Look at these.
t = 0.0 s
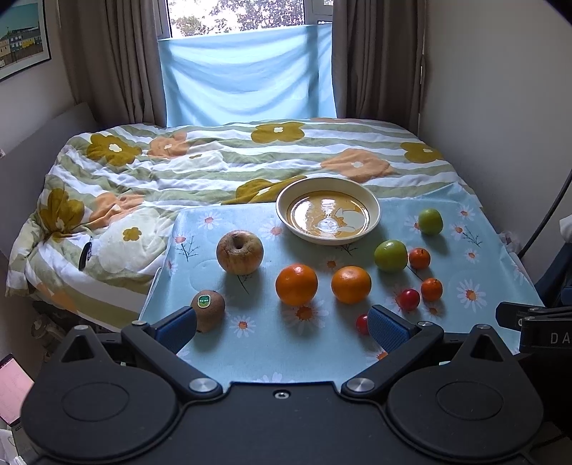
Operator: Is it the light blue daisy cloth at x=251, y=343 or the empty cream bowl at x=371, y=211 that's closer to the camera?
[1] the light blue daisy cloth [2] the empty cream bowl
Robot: 1
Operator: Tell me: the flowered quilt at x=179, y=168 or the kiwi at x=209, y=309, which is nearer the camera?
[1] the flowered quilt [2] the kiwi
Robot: 2
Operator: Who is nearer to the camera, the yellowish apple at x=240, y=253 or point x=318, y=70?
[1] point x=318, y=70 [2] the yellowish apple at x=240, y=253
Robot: 2
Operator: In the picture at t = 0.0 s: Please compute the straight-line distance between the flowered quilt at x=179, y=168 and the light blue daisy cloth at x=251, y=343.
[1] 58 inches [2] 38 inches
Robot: 2
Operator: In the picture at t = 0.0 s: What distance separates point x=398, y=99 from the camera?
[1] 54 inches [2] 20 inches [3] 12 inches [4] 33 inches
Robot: 1
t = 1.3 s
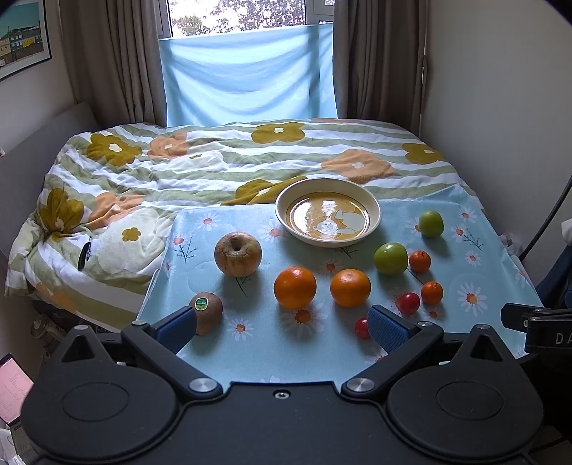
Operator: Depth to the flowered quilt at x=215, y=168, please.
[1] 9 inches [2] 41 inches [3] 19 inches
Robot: 2
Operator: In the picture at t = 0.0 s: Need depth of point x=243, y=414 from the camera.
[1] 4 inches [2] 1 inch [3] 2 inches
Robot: 3
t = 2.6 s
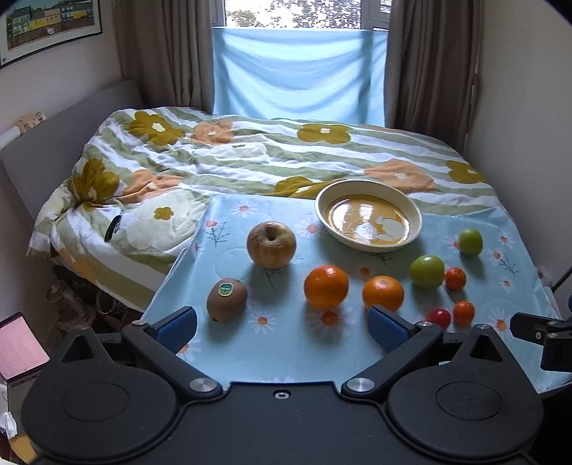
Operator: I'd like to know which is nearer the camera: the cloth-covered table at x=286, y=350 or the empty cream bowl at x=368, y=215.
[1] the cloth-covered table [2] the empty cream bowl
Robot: 1
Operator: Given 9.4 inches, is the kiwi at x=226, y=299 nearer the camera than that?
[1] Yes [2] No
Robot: 2
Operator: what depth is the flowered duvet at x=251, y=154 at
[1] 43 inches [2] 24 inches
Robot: 1
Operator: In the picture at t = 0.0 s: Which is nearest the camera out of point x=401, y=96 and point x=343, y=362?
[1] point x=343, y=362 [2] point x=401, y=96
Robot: 1
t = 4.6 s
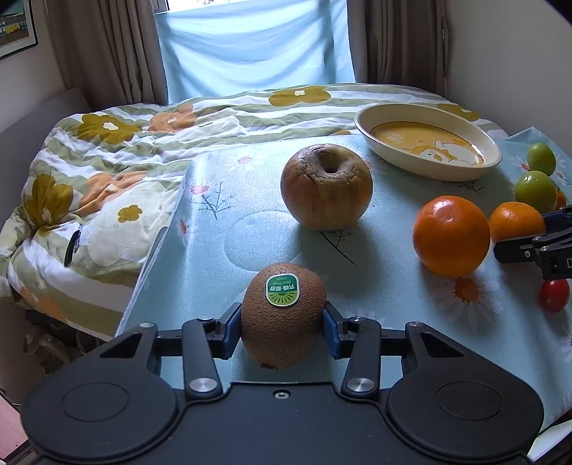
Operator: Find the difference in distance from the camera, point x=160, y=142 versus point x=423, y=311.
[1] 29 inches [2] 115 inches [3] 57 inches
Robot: 1
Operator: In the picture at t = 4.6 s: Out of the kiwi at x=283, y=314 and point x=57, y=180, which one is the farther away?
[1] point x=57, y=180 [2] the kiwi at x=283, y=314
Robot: 1
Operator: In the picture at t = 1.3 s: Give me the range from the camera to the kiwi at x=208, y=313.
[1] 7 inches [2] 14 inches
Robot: 2
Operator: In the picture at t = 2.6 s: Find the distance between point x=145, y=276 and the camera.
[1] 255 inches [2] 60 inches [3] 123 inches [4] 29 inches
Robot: 4
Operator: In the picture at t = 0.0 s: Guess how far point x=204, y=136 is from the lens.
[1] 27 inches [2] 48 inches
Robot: 2
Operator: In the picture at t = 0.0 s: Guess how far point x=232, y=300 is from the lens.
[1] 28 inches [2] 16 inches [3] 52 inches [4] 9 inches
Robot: 2
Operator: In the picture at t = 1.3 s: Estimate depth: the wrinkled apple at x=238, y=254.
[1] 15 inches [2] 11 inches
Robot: 1
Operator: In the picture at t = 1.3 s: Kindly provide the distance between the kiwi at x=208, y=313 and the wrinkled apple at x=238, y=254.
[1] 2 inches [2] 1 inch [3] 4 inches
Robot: 3
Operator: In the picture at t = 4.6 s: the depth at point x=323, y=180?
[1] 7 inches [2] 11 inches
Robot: 1
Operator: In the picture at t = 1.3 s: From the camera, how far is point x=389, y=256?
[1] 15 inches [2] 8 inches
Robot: 1
